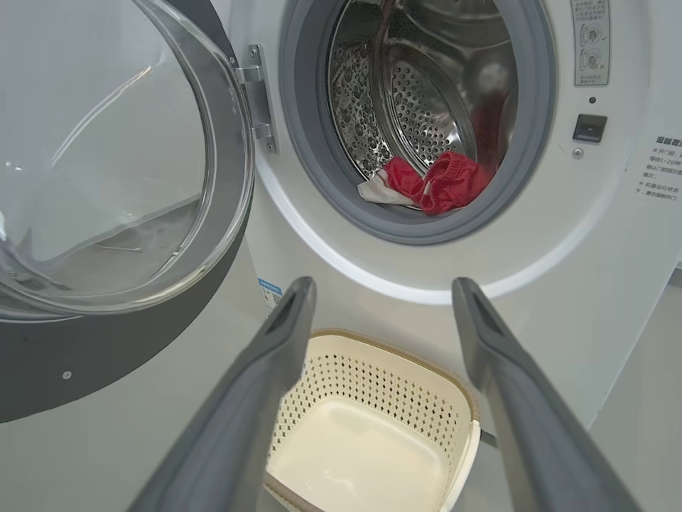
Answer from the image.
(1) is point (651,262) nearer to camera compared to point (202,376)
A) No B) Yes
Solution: B) Yes
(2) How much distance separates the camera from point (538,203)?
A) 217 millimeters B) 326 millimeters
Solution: B) 326 millimeters
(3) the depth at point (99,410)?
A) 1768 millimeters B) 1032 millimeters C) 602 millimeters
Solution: C) 602 millimeters
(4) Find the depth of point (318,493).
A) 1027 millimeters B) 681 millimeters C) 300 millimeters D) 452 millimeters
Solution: D) 452 millimeters
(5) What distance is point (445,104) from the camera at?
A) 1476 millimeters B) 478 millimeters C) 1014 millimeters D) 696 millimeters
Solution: D) 696 millimeters
